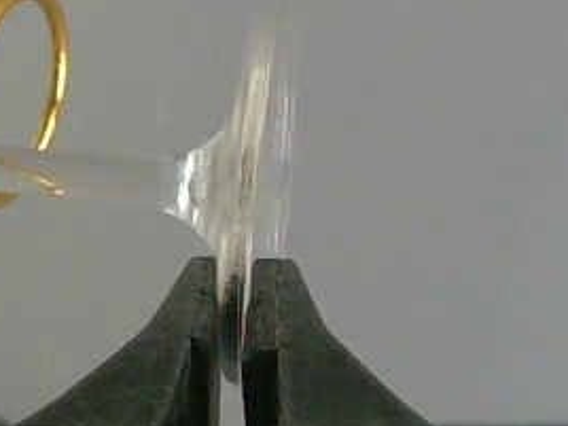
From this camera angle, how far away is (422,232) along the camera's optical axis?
349 millimetres

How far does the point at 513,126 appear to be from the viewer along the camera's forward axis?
32.9cm

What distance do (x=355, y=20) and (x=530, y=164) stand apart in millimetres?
91

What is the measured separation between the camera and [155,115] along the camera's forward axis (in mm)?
358

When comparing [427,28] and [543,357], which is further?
[543,357]

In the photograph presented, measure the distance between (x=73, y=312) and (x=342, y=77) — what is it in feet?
0.552

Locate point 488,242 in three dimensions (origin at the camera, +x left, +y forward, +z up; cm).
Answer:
(-8.4, 34.5, -1.2)

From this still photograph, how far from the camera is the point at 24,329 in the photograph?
15.77 inches

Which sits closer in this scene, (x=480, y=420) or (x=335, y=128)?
(x=335, y=128)

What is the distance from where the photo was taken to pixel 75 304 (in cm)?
39.1

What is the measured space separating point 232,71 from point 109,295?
0.121m

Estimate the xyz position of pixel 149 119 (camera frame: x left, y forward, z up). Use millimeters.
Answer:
(58, 358, 40)

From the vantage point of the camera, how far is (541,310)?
348 millimetres

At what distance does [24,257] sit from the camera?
389 mm

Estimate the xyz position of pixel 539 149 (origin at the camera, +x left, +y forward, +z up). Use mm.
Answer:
(-101, 330, 25)

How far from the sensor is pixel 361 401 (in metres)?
0.084

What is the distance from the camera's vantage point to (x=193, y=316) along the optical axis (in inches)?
4.40

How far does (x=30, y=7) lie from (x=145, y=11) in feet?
0.170

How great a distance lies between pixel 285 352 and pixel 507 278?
26.6 cm

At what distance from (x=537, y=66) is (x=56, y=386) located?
0.265 meters
